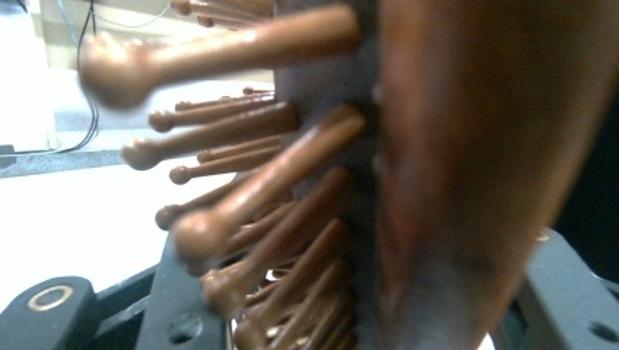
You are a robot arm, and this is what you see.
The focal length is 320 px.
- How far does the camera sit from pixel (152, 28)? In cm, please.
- 119.2 cm
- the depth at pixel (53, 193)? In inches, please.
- 10.3 in
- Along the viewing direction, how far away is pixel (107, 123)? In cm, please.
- 137.6 cm
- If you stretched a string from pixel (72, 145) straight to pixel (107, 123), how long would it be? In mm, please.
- 165 mm
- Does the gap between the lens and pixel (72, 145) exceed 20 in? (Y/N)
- Y
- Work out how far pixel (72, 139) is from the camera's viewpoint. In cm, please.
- 129.7 cm
